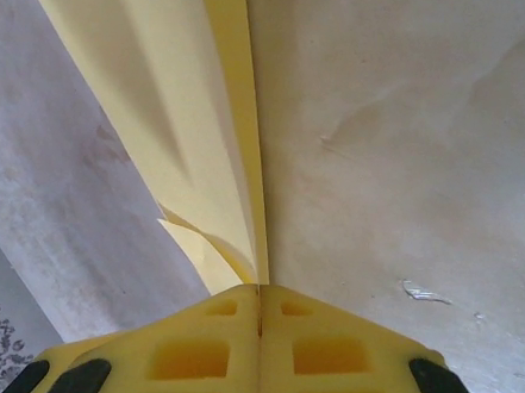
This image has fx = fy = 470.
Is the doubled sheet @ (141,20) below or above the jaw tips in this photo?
above
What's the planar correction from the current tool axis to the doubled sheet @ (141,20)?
32 mm to the left and 44 mm up
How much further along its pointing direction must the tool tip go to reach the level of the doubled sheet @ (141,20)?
62 mm
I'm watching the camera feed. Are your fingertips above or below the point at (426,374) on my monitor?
above
